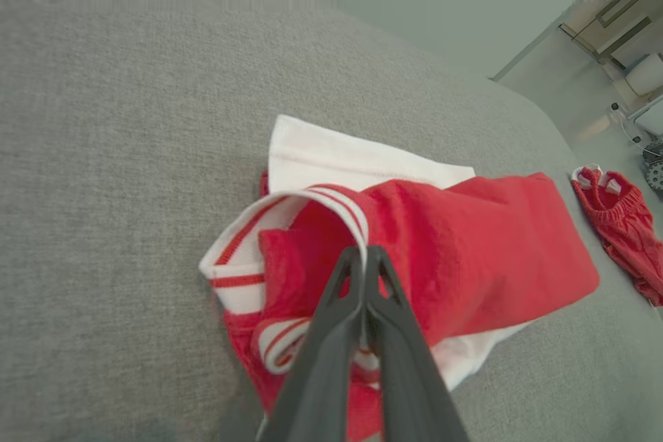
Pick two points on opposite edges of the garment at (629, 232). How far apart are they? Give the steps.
Real span ≈ 5.5 cm
Edge pixels: (603, 246), (653, 221)
Apparent span = sqrt((653 - 603)^2 + (246 - 221)^2) = 56 px
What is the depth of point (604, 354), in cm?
27.4
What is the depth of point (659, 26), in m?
2.62
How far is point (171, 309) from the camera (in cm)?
11.2
